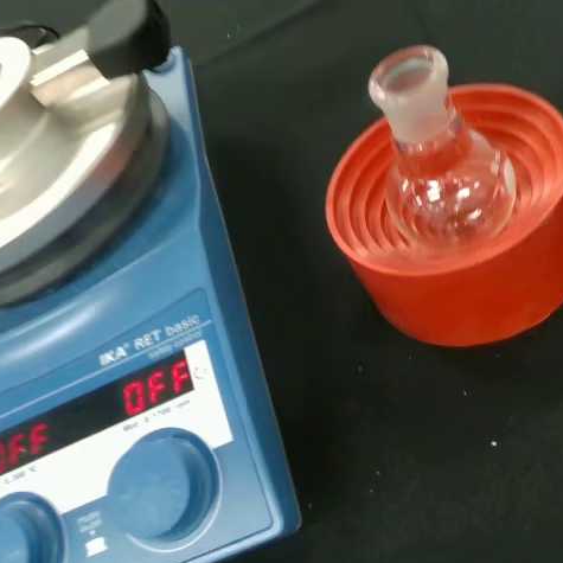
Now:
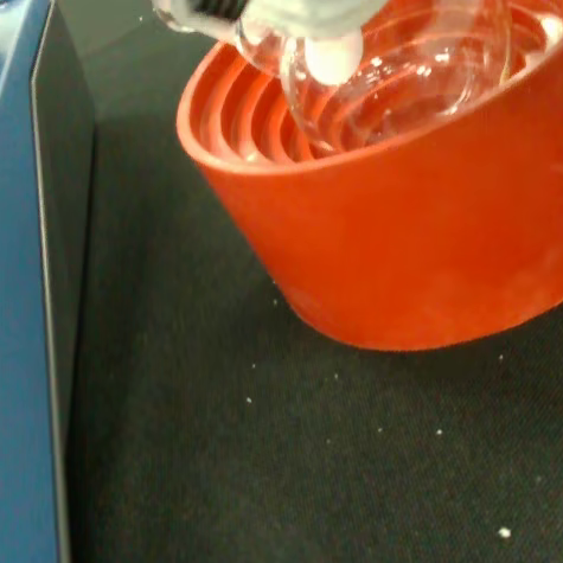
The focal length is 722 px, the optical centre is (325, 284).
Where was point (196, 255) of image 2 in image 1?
[316, 266]
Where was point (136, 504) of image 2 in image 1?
[307, 419]
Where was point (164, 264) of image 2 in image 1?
[295, 269]
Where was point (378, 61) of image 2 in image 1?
[441, 192]
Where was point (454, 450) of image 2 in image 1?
[473, 403]
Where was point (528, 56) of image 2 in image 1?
[522, 196]
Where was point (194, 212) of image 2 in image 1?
[310, 232]
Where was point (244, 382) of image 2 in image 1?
[358, 355]
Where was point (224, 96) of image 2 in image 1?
[350, 198]
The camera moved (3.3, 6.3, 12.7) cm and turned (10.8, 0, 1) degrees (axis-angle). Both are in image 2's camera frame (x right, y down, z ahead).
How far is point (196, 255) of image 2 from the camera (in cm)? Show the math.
In image 1: (316, 266)
Lens distortion: small
With the camera's turn undone = (316, 266) rotated by (-10.8, 0, -1) degrees = (317, 403)
Disparity in y = 403 − 255 = 148 px
Pixels from centre = 403 − 284 = 119 px
Depth = (focal length × move down − pixels from centre × move ahead) ÷ disparity = (722 × 6.3 − 119 × 12.7) ÷ 148 = (4548.6 − 1511.3) ÷ 148 = 3037.3 ÷ 148 = 20.5 cm
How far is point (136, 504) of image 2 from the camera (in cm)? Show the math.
In image 1: (307, 419)
Lens distortion: small
With the camera's turn undone = (307, 419) rotated by (-10.8, 0, -1) degrees = (310, 567)
Disparity in x = 310 − 136 = 174 px
Pixels from centre = 310 − 325 = -15 px
Depth = (focal length × move right − pixels from centre × move ahead) ÷ disparity = (722 × 3.3 − (-15) × 12.7) ÷ 174 = (2382.6 − (-190.5)) ÷ 174 = 2573.1 ÷ 174 = 14.8 cm
